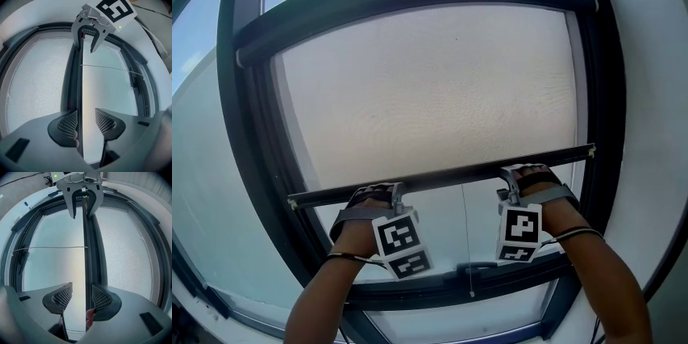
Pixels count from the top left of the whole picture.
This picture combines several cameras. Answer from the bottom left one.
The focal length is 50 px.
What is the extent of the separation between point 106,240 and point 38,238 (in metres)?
0.38

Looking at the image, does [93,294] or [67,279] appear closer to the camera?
[93,294]

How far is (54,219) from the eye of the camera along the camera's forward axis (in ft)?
0.87

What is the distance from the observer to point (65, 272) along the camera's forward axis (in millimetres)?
174

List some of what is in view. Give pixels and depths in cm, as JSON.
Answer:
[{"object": "bar", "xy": [86, 244], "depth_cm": 11.6}]

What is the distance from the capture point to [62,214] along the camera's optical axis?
10.93 inches

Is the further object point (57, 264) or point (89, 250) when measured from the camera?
point (57, 264)

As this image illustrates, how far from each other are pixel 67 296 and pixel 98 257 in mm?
104

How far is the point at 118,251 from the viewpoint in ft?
0.64

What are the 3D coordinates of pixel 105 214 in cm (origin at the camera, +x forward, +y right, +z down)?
(26.6, 13.2, -28.3)

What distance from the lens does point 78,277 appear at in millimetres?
169

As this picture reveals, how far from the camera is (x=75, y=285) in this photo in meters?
0.16

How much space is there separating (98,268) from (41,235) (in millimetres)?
358

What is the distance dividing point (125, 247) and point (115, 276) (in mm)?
141

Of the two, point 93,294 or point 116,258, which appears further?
point 116,258

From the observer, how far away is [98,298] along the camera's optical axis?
7.0 centimetres

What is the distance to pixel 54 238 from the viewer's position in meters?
0.21

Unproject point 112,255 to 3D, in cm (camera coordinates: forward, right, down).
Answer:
(19.2, 10.5, -1.1)
